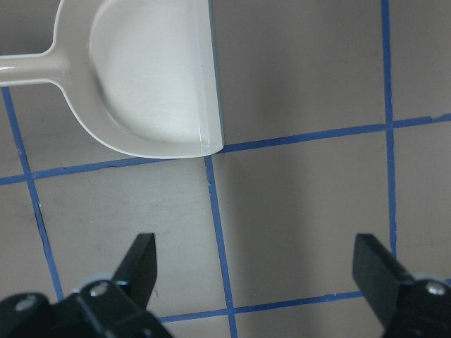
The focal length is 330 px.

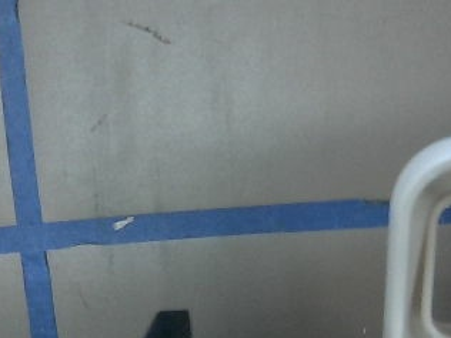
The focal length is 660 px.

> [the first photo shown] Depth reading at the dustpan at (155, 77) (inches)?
about 16.1 inches
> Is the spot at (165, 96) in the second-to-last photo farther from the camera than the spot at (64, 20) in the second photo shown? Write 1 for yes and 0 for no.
1
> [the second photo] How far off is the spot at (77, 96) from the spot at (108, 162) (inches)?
about 1.0 inches
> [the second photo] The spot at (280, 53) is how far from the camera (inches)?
about 8.9 inches
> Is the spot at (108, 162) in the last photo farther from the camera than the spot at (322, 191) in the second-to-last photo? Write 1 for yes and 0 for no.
0
